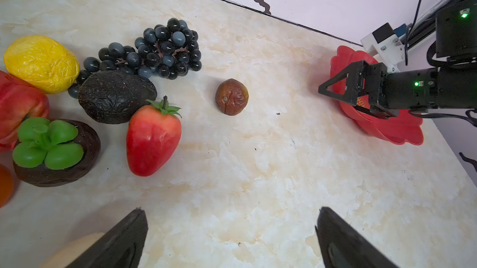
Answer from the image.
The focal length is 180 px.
Q1. Within 4.2 cm, is the end effector aimed at the strawberry at (x=152, y=139)? Answer in JSON.
A1. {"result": false}

Q2. Is the strawberry at (x=152, y=139) beyond where the jaws end up after a 17 cm advance along their pointing direction? Answer in JSON.
A2. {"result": false}

